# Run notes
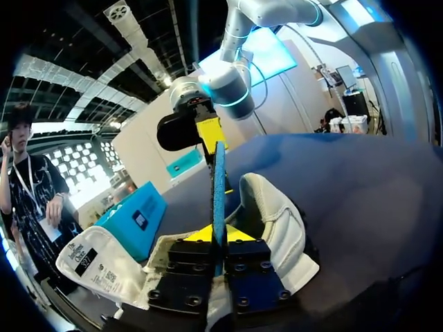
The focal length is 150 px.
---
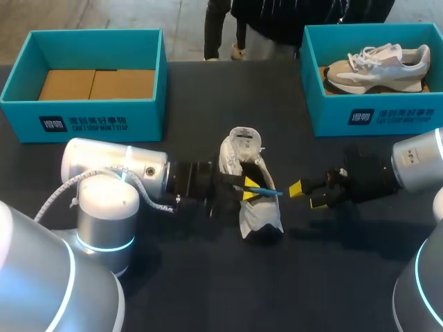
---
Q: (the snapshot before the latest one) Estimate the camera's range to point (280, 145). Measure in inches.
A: 20.9
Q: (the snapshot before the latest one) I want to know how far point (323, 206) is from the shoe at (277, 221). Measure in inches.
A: 5.5
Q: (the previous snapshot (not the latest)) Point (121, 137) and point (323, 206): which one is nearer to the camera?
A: point (323, 206)
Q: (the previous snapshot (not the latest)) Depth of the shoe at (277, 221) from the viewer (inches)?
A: 3.8
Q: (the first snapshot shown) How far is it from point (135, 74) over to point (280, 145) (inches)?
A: 230.2
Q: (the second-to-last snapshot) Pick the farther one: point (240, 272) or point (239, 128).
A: point (239, 128)
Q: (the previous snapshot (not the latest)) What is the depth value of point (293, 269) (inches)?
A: 3.9
